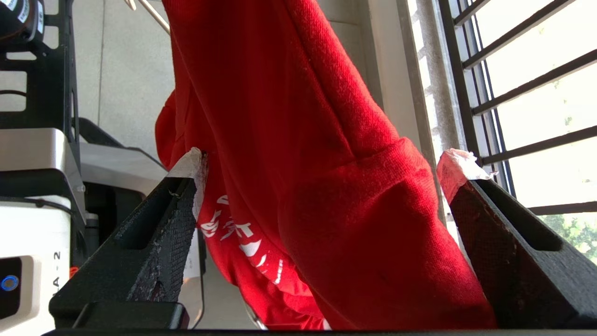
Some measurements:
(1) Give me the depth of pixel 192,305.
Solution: 26 in
